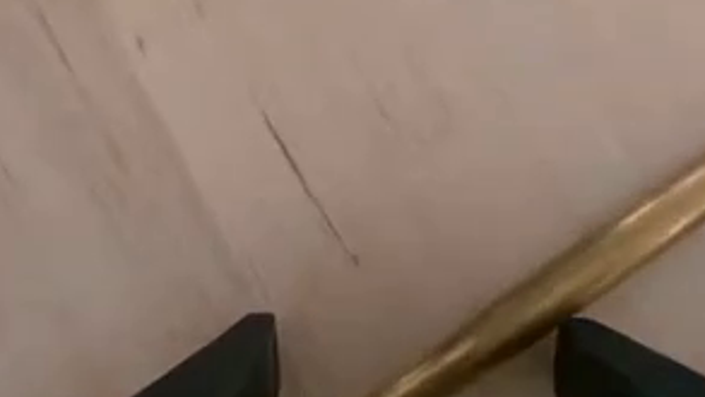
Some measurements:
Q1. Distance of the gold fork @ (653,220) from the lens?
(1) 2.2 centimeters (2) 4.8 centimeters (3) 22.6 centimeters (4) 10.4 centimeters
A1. 4

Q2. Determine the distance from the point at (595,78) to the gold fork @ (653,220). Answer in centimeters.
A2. 2.1 centimeters

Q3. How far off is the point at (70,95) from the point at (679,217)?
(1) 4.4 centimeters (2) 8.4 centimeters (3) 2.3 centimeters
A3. 2

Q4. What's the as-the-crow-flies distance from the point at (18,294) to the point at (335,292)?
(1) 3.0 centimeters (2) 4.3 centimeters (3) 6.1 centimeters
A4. 2

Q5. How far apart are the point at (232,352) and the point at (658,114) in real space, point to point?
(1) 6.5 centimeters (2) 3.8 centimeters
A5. 1

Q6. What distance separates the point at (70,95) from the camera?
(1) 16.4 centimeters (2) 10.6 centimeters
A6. 2

